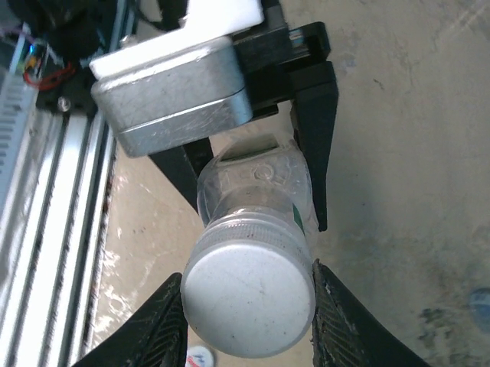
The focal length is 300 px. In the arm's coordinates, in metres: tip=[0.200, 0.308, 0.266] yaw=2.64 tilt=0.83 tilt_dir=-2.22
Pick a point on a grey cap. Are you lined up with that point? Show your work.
Grey cap: pixel (249, 300)
Where the gripper would land if lowered straight down: (249, 283)
Gap right in the picture ≈ -0.002 m
Gap up in the picture ≈ -0.005 m
Picture right, in the arm's axes = (cos(yaw), sin(yaw)) = (cos(2.64), sin(2.64)) = (-0.877, 0.481)
Picture up, in the arm's axes = (-sin(yaw), cos(yaw)) = (-0.481, -0.877)
Move = gap right · picture right + gap up · picture up = -0.002 · (-0.877, 0.481) + (-0.005) · (-0.481, -0.877) = (0.004, 0.003) m
Target = tip + move = (0.200, 0.308) + (0.004, 0.003) = (0.204, 0.311) m
Distance to move = √(0.004² + 0.003²) = 0.005 m
Lined up (within 0.02 m)? 0.005 < 0.02, so yes
